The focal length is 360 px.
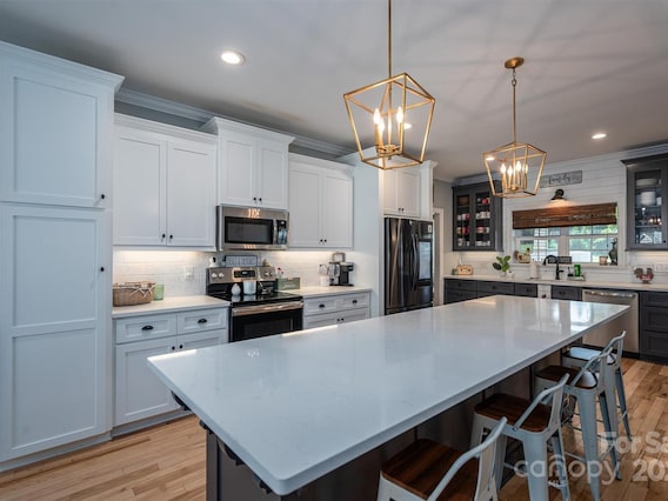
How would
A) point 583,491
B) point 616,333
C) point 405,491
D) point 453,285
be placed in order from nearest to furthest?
point 405,491
point 583,491
point 616,333
point 453,285

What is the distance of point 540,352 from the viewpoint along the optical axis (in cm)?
154

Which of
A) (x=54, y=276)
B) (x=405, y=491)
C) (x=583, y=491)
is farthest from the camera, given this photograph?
(x=54, y=276)

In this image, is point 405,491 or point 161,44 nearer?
point 405,491

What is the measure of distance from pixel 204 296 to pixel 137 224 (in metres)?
0.88

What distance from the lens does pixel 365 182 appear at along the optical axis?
4337mm

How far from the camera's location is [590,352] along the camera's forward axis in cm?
253

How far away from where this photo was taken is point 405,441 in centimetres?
148

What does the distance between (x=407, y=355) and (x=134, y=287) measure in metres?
2.37

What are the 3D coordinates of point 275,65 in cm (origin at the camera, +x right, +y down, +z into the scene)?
(-42, -135, 261)

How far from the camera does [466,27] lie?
6.99 ft

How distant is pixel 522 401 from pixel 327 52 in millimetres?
2391

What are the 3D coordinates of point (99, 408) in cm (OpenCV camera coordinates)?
(-158, 107, 248)

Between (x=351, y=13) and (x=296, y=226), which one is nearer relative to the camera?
(x=351, y=13)

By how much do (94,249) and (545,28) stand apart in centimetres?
319

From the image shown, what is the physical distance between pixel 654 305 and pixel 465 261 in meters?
2.78

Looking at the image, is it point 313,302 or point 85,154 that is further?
point 313,302

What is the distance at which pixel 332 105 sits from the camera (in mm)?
3307

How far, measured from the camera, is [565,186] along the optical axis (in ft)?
17.1

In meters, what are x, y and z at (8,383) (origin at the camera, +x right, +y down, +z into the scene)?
(-1.94, 0.80, 2.21)

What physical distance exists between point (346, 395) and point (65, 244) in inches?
88.2

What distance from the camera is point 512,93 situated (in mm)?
2977

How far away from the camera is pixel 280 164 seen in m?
3.68
